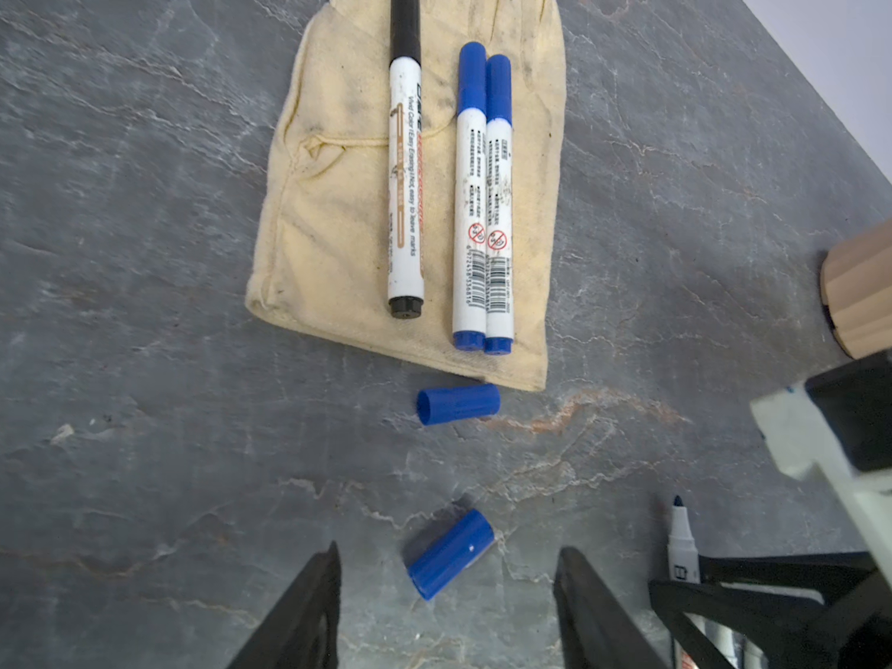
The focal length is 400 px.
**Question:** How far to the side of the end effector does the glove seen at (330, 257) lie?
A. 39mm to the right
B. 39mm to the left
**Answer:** B. 39mm to the left

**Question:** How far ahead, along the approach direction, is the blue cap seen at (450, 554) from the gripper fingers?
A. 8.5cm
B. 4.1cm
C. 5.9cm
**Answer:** B. 4.1cm

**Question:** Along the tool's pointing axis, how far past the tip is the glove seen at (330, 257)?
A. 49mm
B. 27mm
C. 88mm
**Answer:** C. 88mm

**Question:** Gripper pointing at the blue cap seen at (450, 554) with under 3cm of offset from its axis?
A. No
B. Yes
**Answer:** A. No

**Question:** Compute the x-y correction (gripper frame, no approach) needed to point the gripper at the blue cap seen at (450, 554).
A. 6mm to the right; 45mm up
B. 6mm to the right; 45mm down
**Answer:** B. 6mm to the right; 45mm down

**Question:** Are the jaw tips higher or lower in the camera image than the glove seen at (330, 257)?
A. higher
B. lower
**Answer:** B. lower

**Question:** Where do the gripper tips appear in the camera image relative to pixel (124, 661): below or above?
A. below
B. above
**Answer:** B. above

